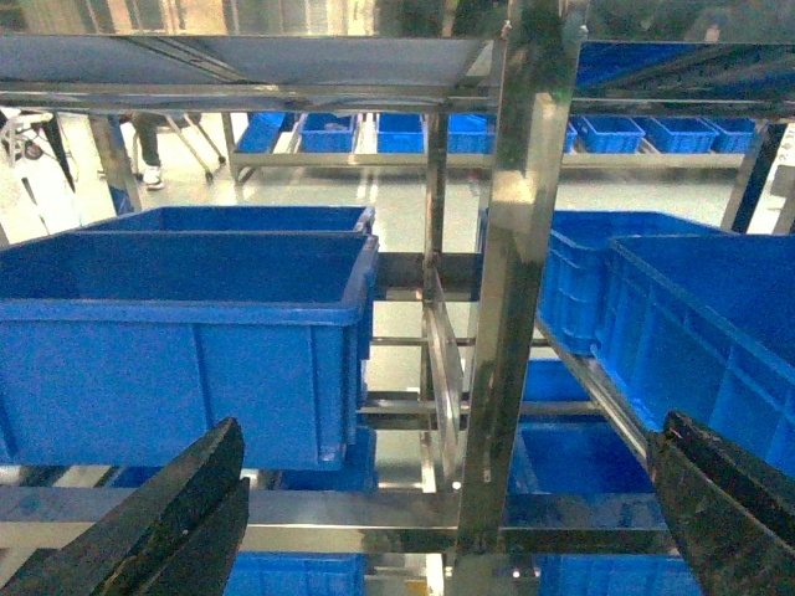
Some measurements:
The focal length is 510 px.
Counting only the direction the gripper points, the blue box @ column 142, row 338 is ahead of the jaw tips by two hundred eighty-five millimetres.
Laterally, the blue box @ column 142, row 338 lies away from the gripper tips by two hundred thirty-six millimetres left.
